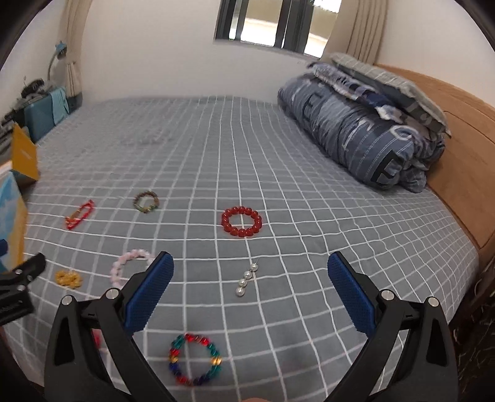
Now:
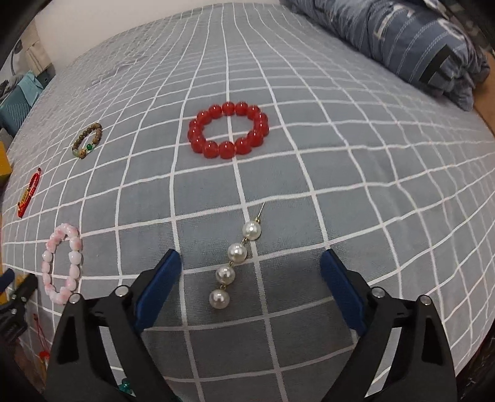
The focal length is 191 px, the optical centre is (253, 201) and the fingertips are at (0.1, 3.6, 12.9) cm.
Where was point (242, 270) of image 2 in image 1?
[249, 282]
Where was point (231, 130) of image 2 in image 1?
[243, 222]
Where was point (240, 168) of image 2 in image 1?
[248, 242]
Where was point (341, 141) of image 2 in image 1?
[297, 232]
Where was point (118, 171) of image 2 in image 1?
[179, 230]
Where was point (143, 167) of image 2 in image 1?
[197, 232]
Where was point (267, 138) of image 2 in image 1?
[260, 229]
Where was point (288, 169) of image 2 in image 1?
[270, 244]
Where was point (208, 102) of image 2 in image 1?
[230, 203]
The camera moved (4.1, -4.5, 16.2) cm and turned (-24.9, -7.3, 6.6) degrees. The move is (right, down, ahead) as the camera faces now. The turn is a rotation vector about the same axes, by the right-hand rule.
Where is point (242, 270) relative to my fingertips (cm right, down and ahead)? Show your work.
Match in image 1: (249, 282)
Lens distortion: too large to triangulate
Depth by eye: about 10.8 cm
Right of the camera: about -0.6 cm
Down from the camera: about 4.1 cm
Offset = (right, down, depth) - fingertips = (-0.6, 4.1, 10.8) - (0.1, 3.6, 12.9) = (-0.7, 0.5, -2.1) cm
Would closing now pinch that exact spot? yes
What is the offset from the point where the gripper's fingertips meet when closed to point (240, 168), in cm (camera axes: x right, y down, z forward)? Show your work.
Match in image 1: (248, 242)
Lens distortion: small
Corrected for the turn = (248, 242) rotated by (24.9, 7.3, -6.6) degrees = (273, 157)
Parallax in x = 273 - 240 = 33 px
Pixels from centre = 273 - 253 = 20 px
Depth = (focal length * move right - pixels from centre * move ahead) / parallax = (191 * 4.1 - 20 * 16.2) / 33 = (783.1 - 324) / 33 = 459.1 / 33 = 13.9 cm
Right of the camera = (x - centre x) * depth / focal length = (240 - 253) * 13.9 / 191 = -0.9 cm
Down from the camera = (y - centre y) * depth / focal length = (168 - 201) * 13.9 / 191 = -2.4 cm
Offset = (right, down, depth) - fingertips = (-0.9, -2.4, 13.9) - (0.1, 3.6, 12.9) = (-1.0, -6.0, 1.0) cm
Would closing now pinch that exact spot? no
